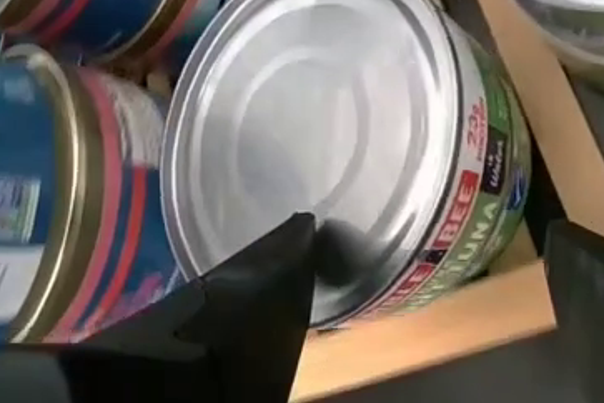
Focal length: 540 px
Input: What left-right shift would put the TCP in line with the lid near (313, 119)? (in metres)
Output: Left: 0.025 metres
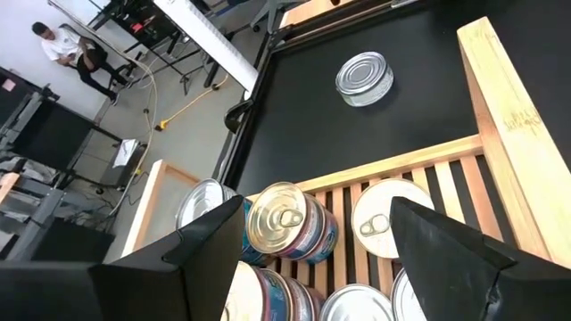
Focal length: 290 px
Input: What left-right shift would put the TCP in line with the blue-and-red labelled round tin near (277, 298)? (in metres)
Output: Left: 0.020 metres
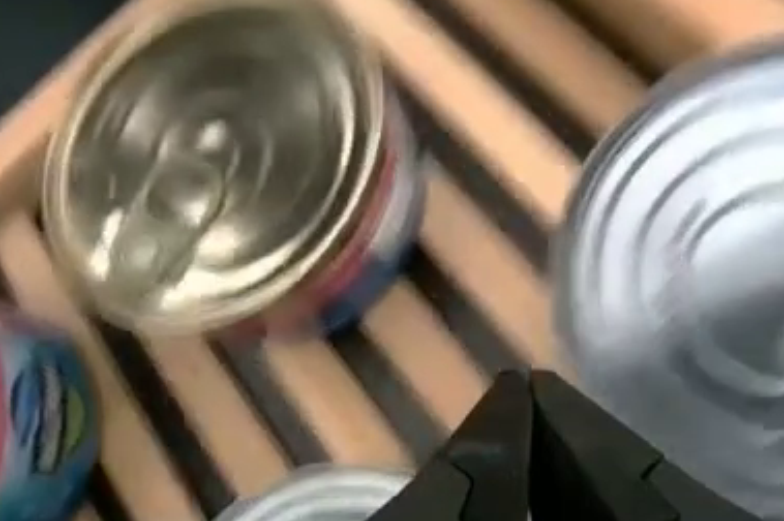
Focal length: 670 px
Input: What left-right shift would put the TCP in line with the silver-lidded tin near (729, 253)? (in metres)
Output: Right: 0.038 metres
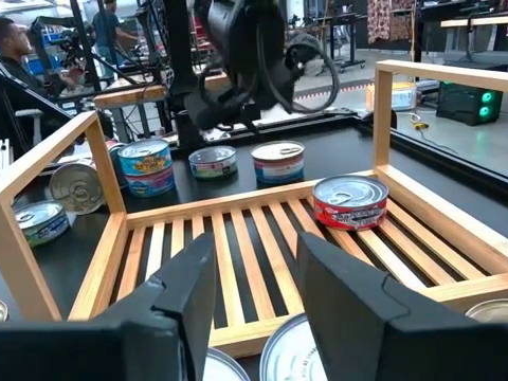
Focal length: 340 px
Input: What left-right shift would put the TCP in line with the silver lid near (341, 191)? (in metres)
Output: Right: 0.137 metres
